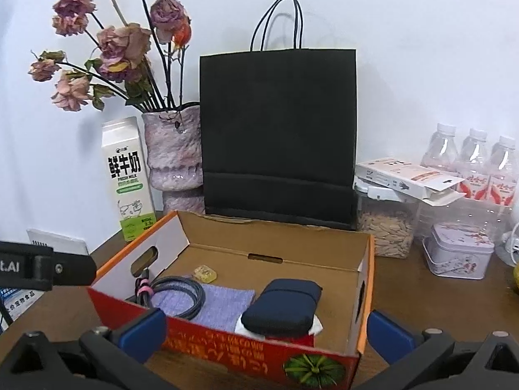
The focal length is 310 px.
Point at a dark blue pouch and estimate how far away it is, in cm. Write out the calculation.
Location: (284, 306)
Edges: (250, 304), (315, 312)
Size in the image = √((315 − 250)² + (312 − 304)²) = 65 px
Real size ≈ 7.0 cm
Depth = focal length × real size ÷ size in the image = 310 × 7.0 ÷ 65 = 33.4 cm
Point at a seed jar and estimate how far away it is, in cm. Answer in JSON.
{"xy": [385, 225], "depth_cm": 47.0}
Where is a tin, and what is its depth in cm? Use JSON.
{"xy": [458, 256], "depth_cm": 41.8}
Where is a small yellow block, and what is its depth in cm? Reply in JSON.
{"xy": [204, 273], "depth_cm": 45.6}
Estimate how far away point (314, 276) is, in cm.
46.2
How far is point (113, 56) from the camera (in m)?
0.35
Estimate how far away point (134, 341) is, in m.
0.10
